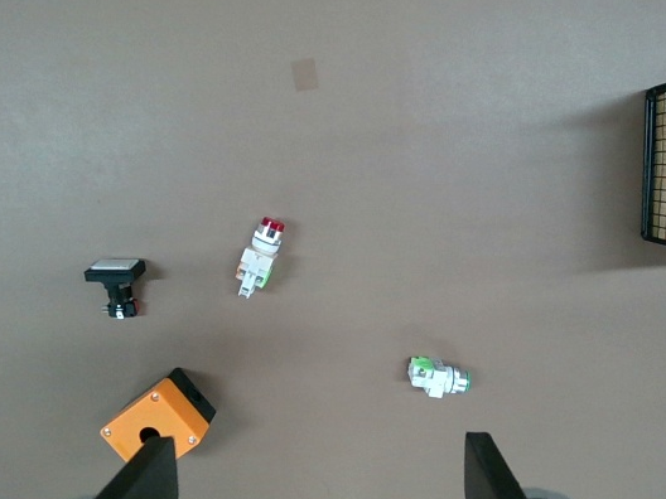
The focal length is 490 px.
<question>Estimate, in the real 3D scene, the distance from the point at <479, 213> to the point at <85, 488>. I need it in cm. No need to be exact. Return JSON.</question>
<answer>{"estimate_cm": 56}</answer>
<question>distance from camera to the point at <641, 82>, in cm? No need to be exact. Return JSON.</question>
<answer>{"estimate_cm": 48}</answer>
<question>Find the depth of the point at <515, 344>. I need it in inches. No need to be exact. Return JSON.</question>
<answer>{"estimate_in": 21}</answer>
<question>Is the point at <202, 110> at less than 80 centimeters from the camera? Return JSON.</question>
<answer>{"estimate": true}</answer>
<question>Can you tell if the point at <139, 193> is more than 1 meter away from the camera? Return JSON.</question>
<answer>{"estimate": false}</answer>
